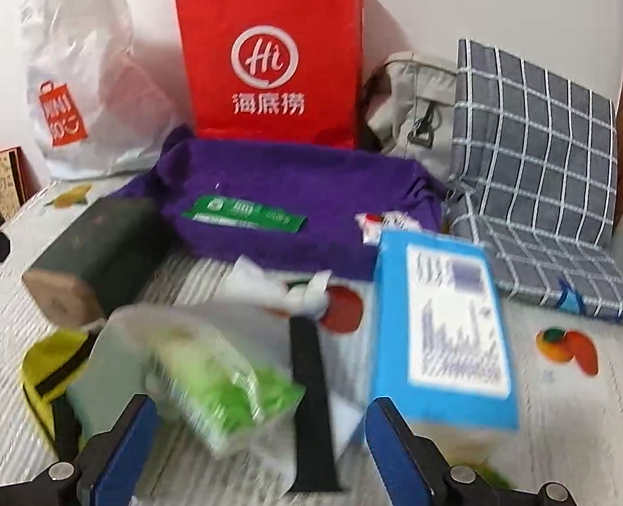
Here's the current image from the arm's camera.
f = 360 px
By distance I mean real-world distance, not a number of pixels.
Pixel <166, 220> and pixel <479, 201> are 0.342 m apart.
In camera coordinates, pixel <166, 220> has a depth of 0.313 m.
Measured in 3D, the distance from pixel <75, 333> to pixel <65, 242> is 0.086 m.
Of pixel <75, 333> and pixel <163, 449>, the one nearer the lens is pixel <163, 449>.
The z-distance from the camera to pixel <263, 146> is 0.467 m.
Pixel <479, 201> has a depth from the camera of 0.385 m.
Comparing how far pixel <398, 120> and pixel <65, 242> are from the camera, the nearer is pixel <65, 242>.
